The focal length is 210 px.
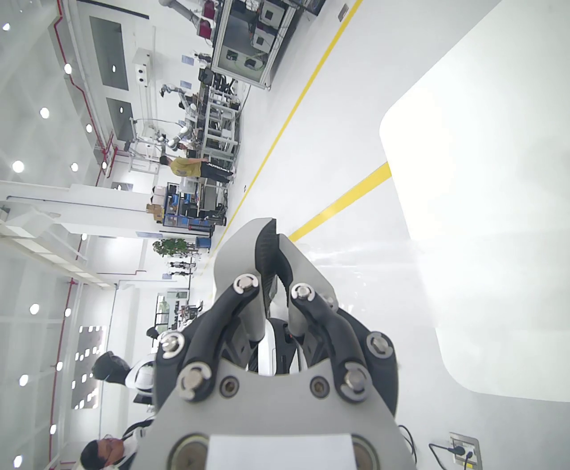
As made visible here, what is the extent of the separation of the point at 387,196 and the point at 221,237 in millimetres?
4523

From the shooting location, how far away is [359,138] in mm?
1417

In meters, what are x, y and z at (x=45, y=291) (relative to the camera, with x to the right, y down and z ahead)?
(-6.300, 1.502, 5.307)

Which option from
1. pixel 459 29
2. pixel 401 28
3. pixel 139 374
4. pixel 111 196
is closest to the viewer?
pixel 459 29

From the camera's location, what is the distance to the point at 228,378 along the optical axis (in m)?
0.061

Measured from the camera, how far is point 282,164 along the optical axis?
2.468 m

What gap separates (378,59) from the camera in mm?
1290

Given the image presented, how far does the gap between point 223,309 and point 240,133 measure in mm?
4758

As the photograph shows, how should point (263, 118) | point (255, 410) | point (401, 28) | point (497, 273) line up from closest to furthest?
point (255, 410)
point (497, 273)
point (401, 28)
point (263, 118)

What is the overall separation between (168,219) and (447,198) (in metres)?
5.827

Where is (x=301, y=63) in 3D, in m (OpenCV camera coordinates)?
(0.261, -1.850, 2.192)

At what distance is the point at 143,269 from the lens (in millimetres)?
6910

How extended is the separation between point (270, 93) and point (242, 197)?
1.669 metres

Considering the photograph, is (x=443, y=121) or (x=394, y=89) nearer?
(x=443, y=121)

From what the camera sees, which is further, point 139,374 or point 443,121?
point 139,374

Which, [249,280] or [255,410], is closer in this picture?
[255,410]

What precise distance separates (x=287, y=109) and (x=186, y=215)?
3843 millimetres

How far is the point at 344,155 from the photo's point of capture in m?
1.539

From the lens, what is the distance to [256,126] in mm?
3395

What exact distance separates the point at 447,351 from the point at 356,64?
6.066 ft

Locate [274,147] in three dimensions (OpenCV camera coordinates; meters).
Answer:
(-0.033, -1.146, 2.706)

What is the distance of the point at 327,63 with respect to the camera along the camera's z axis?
179.2cm

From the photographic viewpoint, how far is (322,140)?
1.801 metres
